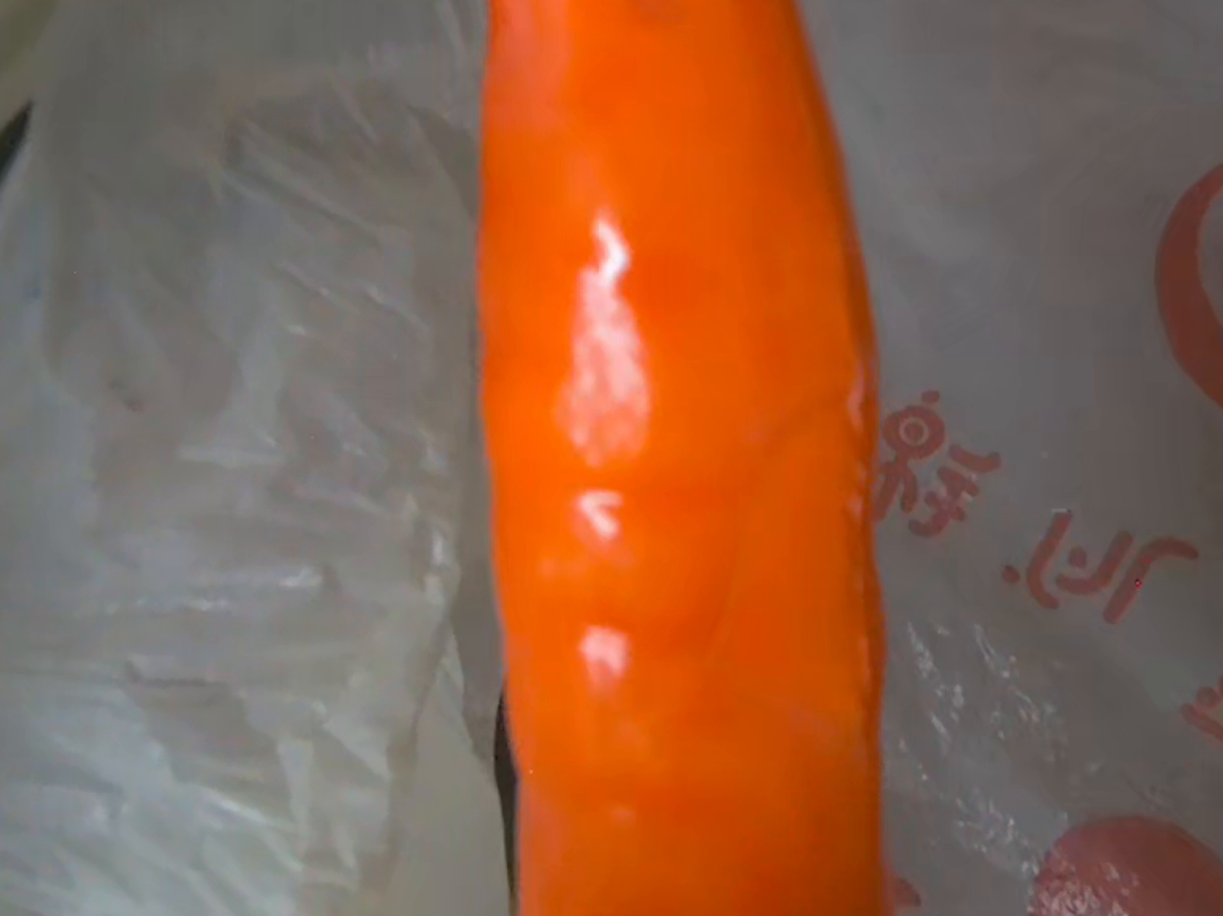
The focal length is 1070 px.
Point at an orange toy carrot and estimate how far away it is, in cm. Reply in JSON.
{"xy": [683, 482], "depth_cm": 5.8}
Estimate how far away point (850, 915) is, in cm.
6.8
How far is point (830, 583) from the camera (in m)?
0.06
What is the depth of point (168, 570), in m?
0.11
